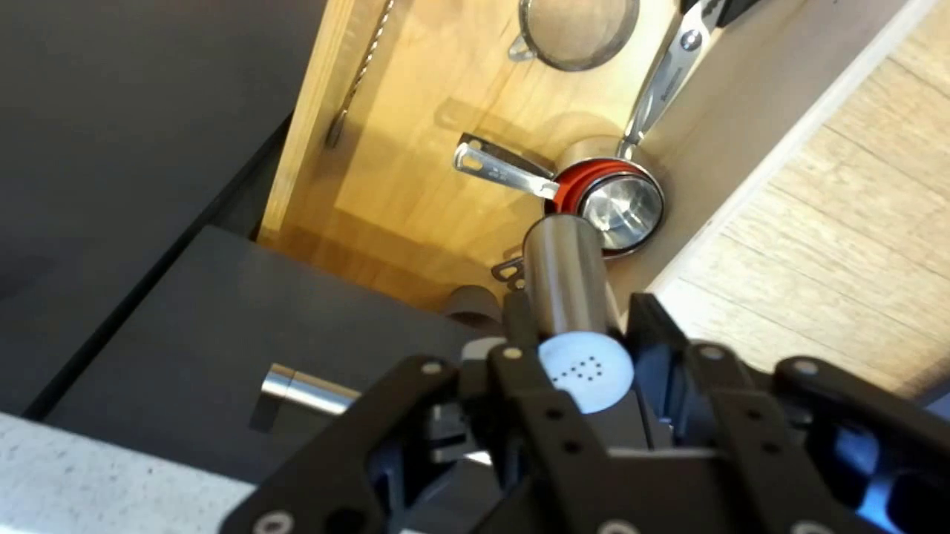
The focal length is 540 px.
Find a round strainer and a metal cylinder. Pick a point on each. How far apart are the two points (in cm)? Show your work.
Round strainer: pixel (585, 360), depth ≈ 15.9 cm
Metal cylinder: pixel (565, 269), depth ≈ 17.5 cm
Gap in the image plane ≈ 2.7 cm
Depth gap = 17.5 − 15.9 = 1.6 cm
Straight-line distance = √(gap in the image plane² + depth gap²) = √(2.7² + 1.6²) = 3.1 cm
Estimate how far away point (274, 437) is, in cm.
24.8
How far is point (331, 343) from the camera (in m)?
0.30
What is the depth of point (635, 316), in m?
0.16
